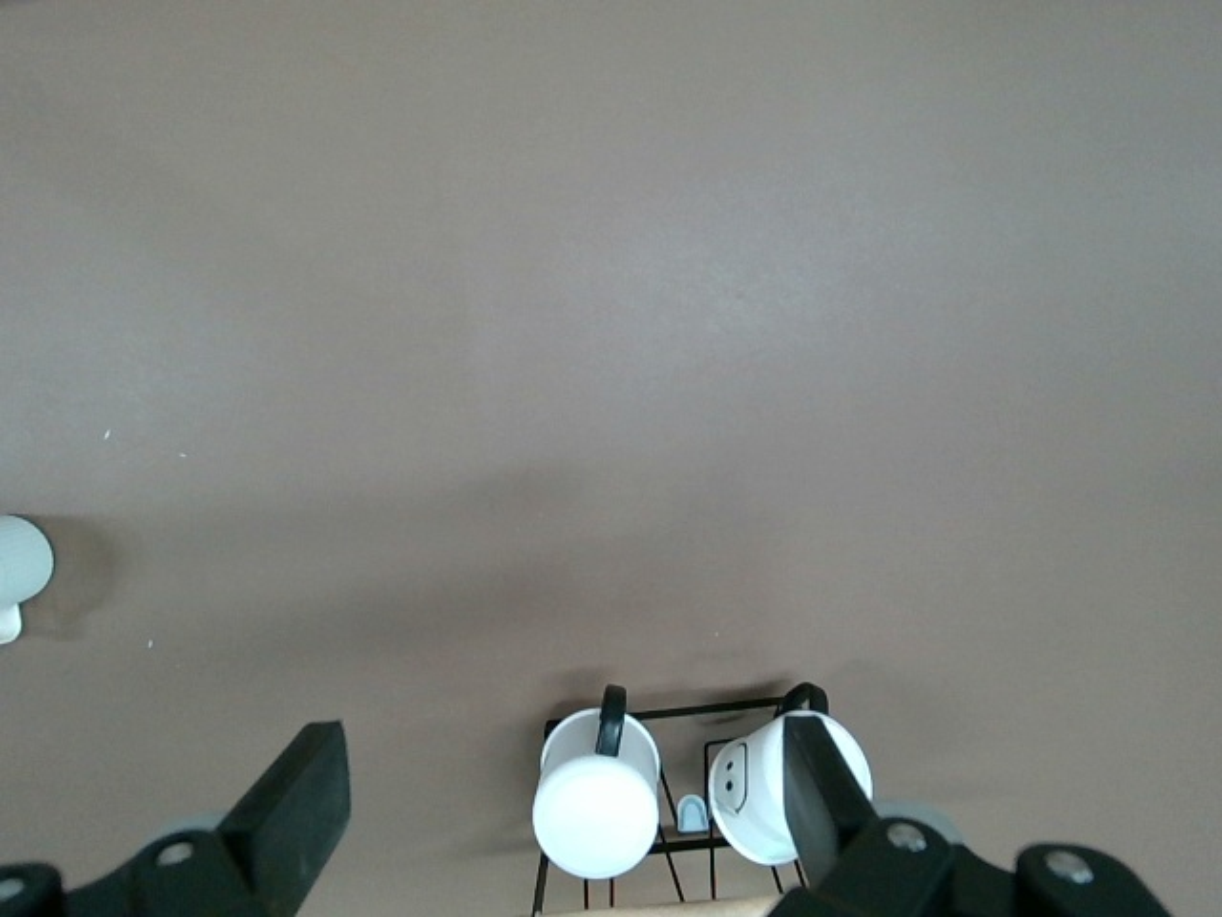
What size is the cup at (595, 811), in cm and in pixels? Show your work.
Physical size: about 11.6 cm
Endpoints: (593, 878), (599, 710)
Size in the image = sqrt((599 - 593)^2 + (878 - 710)^2) = 168 px
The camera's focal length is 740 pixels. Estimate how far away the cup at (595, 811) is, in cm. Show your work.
Distance = focal length * physical size / size in the image = 740 * 11.6 / 168 = 51.1 cm
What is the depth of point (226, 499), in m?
0.620
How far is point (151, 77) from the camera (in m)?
0.572
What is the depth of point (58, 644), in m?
0.638
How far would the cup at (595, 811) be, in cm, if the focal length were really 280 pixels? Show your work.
Distance = focal length * physical size / size in the image = 280 * 11.6 / 168 = 19.3 cm
